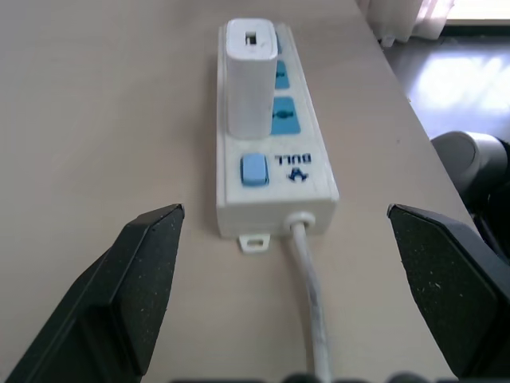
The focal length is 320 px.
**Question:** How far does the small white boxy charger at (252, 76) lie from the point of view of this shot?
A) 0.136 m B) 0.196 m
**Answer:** A) 0.136 m

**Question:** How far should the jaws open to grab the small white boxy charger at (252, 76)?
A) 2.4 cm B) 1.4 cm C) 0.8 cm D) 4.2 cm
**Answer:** A) 2.4 cm

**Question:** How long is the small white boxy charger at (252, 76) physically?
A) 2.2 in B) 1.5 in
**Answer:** A) 2.2 in

